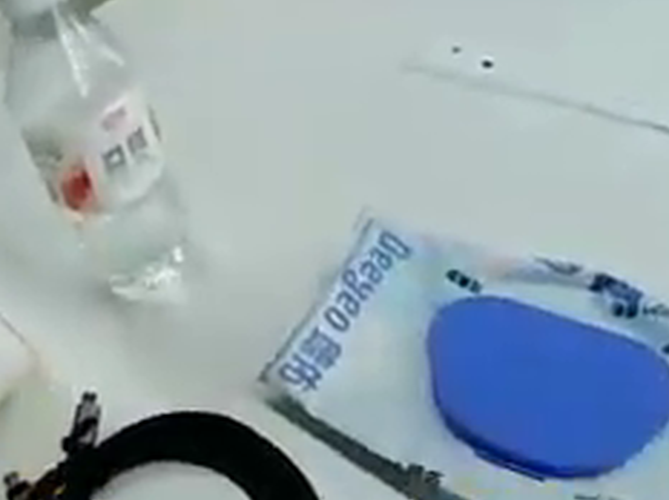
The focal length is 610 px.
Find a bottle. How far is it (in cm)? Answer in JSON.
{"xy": [78, 110], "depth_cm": 23.6}
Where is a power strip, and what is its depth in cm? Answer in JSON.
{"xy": [512, 76], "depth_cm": 40.4}
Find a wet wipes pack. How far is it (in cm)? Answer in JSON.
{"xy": [521, 392], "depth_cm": 21.6}
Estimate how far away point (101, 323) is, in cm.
30.7
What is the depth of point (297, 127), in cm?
40.3
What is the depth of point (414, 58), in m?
0.448
